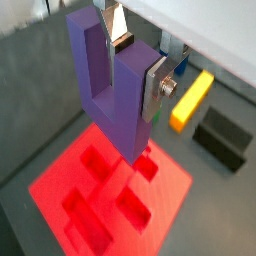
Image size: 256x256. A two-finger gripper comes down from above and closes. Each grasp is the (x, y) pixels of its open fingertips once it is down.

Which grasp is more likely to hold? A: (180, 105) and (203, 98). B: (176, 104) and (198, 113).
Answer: B

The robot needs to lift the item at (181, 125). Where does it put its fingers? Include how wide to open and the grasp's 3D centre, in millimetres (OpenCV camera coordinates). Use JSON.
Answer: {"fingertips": [[183, 94], [200, 111]], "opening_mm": 68, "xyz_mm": [206, -61, 482]}

